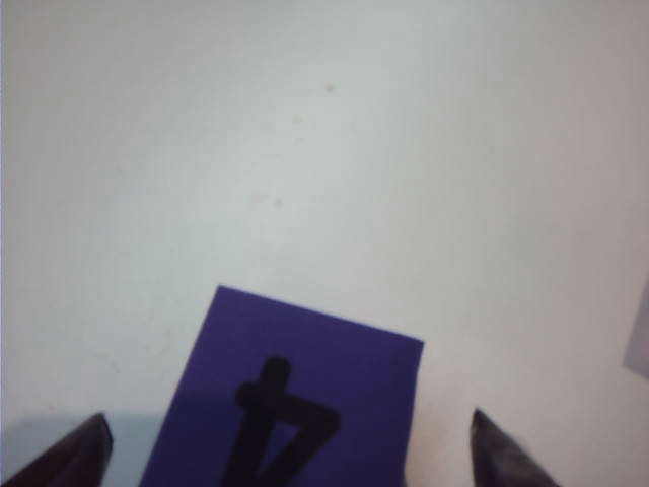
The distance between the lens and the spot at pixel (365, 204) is 18.0 cm.
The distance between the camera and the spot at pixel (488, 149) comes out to 19.4 cm.
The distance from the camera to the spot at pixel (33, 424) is 14.0 cm.
